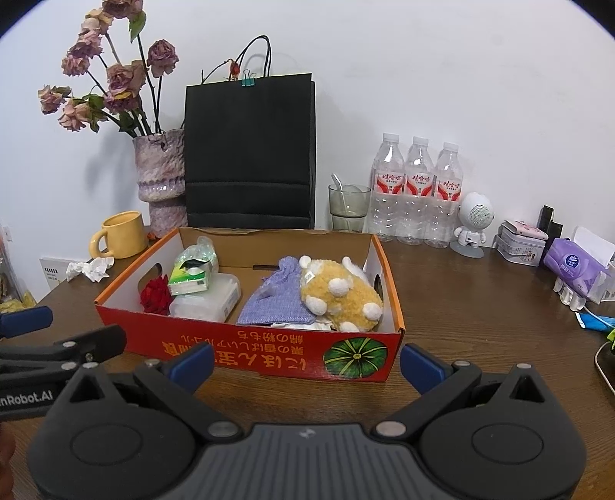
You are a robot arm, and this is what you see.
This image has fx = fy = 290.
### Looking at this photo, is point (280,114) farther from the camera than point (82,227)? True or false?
false

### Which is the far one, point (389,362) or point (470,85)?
point (470,85)

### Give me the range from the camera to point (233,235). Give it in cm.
45.1

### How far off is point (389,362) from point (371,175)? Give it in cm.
44.5

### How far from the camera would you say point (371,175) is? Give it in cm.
58.1

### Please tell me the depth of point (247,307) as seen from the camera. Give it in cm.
34.3

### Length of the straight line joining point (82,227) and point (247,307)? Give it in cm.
84.4

